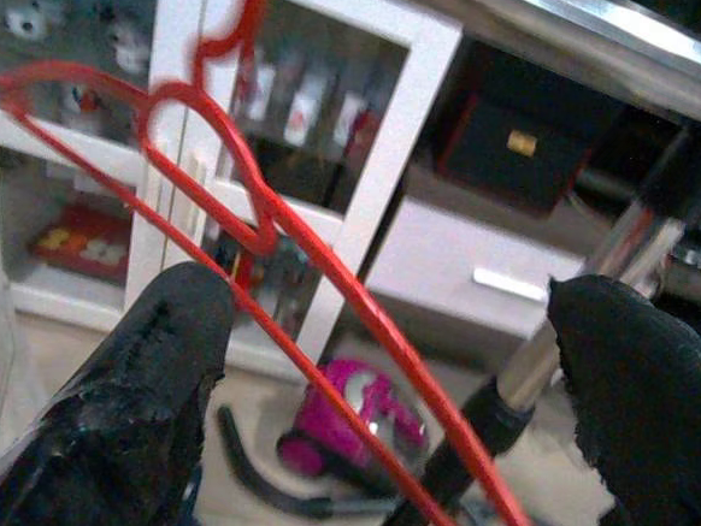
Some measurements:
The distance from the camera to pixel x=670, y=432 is 6.7 centimeters.
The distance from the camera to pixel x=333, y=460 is 93.2 centimeters.
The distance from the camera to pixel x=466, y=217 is 84.1 centimeters.
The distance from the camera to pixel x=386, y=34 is 67.9 centimeters.
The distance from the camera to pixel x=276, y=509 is 89.8 centimeters.
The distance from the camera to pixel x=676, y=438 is 6.6 centimeters.
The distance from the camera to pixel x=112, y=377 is 6.4 centimeters.
